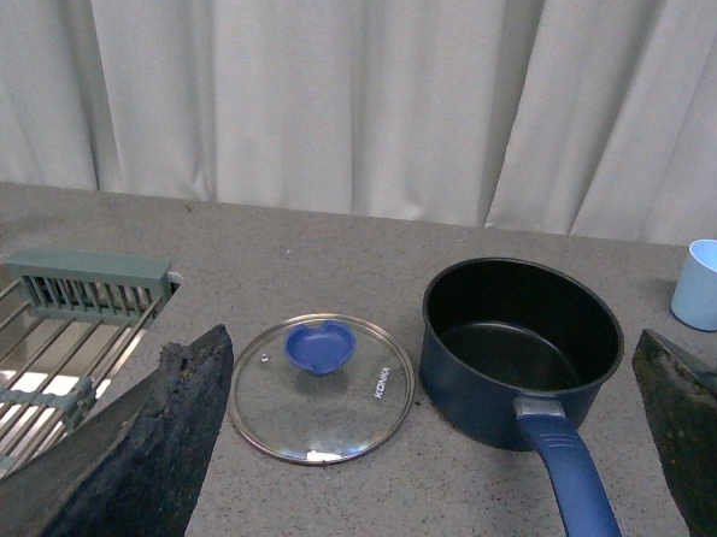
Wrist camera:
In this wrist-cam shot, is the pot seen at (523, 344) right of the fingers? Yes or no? yes
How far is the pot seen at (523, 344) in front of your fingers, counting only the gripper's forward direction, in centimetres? 31.0 cm
